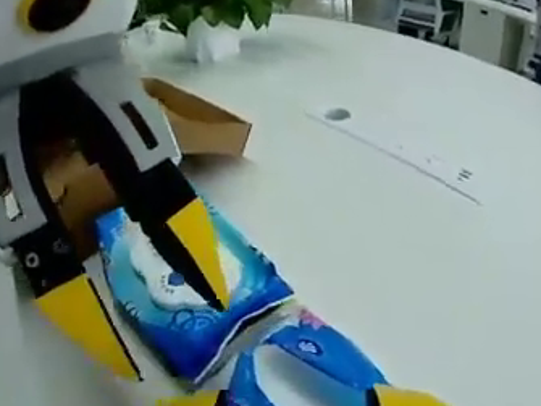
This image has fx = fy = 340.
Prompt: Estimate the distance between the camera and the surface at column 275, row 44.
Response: 85.6 centimeters.

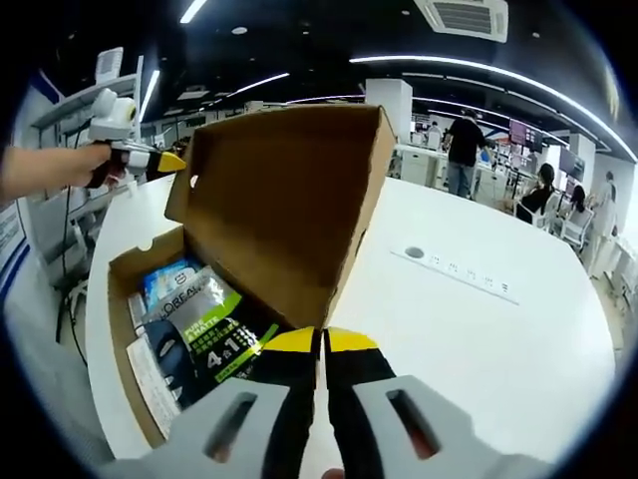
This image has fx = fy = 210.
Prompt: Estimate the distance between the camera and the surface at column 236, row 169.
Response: 21.9 centimeters.

